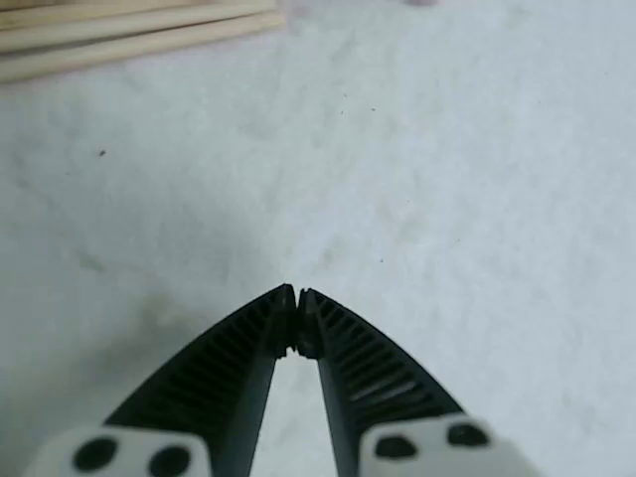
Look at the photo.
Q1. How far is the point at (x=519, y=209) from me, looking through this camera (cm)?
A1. Maybe 19.8 cm.

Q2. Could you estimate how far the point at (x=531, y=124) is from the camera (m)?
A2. It's 0.207 m away.

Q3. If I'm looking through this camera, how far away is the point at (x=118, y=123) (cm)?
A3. Maybe 14.2 cm.

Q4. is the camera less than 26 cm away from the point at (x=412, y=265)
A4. yes

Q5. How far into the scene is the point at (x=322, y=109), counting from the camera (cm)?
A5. The depth is 16.8 cm.

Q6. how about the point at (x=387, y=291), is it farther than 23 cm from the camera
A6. no

